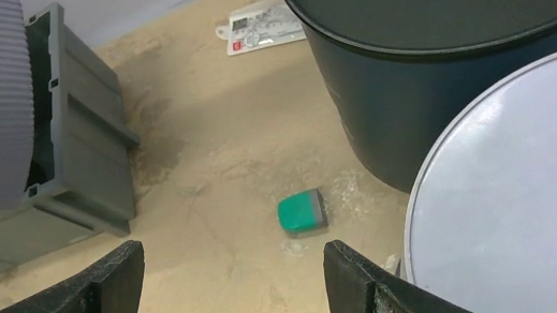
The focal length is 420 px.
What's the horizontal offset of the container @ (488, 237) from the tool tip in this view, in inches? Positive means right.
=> 4.4
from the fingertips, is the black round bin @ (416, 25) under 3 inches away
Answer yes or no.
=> No
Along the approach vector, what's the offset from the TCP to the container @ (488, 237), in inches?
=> 0.8
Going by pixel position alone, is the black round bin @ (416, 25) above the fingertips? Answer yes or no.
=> Yes
